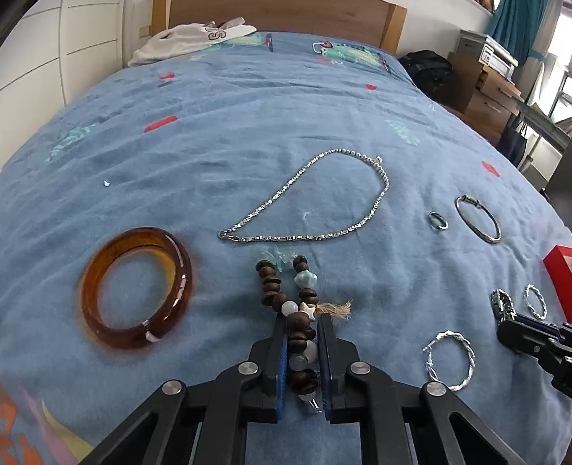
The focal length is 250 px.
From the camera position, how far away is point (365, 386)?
6.3cm

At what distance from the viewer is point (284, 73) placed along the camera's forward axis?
1.717ft

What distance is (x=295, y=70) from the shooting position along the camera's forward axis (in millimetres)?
562

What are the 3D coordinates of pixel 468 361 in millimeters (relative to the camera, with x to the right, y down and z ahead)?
(112, 78, 106)

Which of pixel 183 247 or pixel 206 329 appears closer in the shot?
pixel 206 329

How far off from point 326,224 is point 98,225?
0.171 m

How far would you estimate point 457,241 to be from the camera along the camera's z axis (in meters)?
0.176

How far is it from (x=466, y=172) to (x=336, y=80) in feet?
1.334

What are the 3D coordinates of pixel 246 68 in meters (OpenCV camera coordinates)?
(-0.112, -0.435, 0.545)

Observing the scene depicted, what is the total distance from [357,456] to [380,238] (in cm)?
13.8

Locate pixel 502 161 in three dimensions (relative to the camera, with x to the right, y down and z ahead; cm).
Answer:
(53.3, -19.8, 42.4)

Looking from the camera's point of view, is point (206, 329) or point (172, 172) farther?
point (172, 172)

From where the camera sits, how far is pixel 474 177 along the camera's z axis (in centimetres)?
28.8

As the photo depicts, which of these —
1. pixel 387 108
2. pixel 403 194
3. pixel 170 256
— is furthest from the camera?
pixel 387 108

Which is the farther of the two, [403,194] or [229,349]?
[403,194]

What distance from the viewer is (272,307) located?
0.387 feet

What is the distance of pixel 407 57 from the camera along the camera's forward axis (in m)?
1.191

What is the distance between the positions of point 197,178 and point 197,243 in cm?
6.9

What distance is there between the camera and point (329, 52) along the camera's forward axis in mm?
906

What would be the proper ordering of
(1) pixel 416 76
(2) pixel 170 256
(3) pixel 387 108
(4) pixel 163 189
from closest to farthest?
1. (2) pixel 170 256
2. (4) pixel 163 189
3. (3) pixel 387 108
4. (1) pixel 416 76

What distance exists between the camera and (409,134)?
34.3cm

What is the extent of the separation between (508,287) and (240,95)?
1.402ft

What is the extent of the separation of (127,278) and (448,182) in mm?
329
